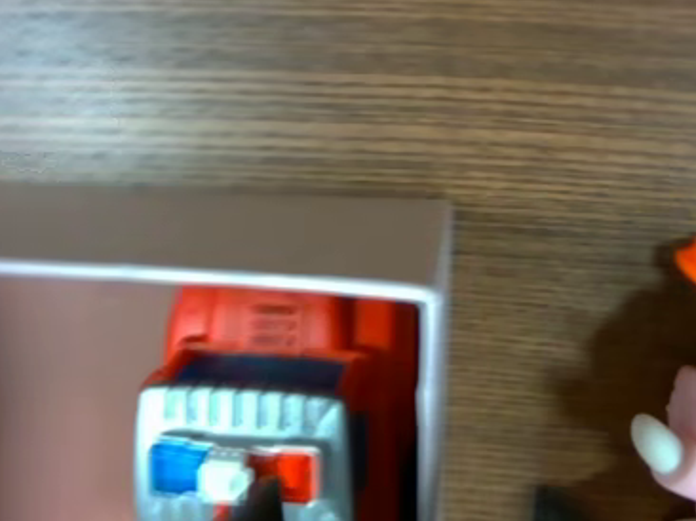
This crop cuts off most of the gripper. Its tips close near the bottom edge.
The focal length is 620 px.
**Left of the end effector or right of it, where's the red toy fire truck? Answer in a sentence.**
In the photo, the red toy fire truck is found to the left of the gripper.

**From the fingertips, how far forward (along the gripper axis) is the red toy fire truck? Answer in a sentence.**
Along the tool axis, the red toy fire truck sits beyond the tool tip by 1.6 centimeters.

